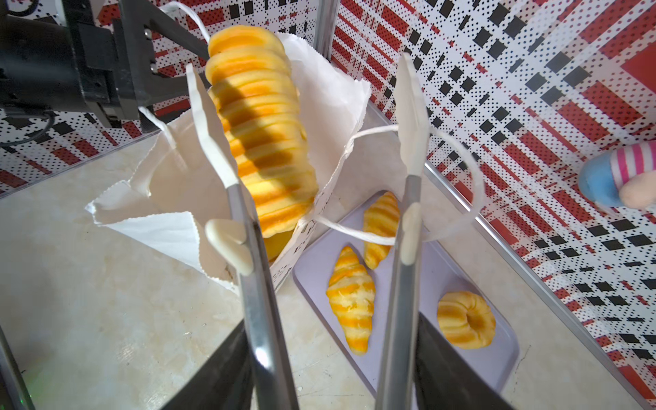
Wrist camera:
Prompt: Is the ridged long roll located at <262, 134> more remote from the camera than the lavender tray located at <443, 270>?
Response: No.

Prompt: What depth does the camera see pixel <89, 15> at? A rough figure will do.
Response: Approximately 15 cm.

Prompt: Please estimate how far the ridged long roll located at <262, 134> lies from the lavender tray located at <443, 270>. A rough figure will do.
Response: Roughly 45 cm.

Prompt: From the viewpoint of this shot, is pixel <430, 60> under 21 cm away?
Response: No.

